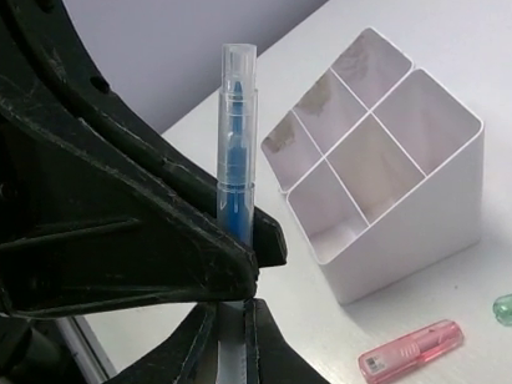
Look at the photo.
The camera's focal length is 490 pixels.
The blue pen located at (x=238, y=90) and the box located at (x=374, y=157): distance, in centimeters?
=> 35 cm.
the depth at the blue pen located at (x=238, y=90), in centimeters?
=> 12 cm.
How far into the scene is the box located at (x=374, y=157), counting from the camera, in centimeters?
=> 45 cm.
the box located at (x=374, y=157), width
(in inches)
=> 7 in.
